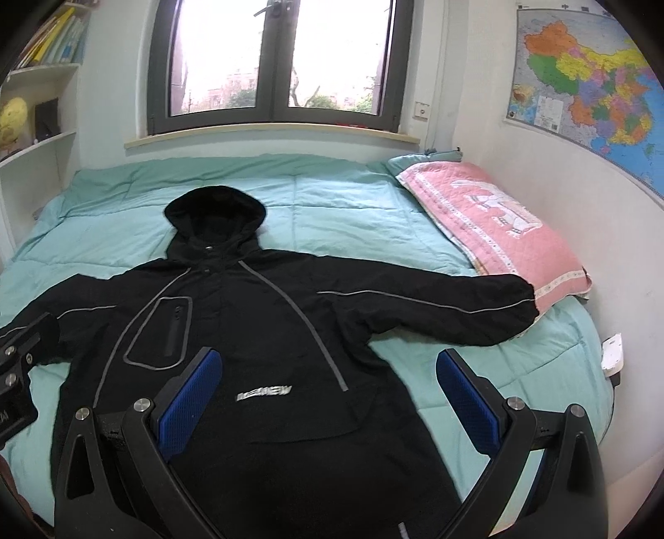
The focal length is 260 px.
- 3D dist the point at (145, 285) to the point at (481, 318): 67.2cm
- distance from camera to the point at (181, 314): 38.4cm
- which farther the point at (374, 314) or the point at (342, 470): the point at (374, 314)
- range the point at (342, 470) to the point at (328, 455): 2.5cm
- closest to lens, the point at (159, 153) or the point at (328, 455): the point at (328, 455)
